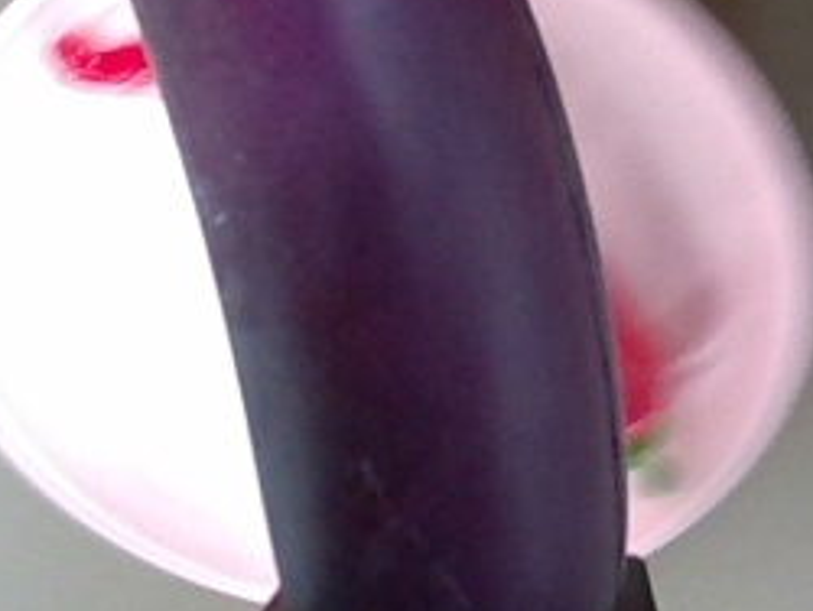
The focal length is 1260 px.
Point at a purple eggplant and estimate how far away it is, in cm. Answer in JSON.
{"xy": [356, 82], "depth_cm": 11.4}
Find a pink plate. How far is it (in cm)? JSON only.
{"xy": [60, 264], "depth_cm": 30.2}
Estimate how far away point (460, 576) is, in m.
0.120
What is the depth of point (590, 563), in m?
0.126
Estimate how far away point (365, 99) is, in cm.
11.5
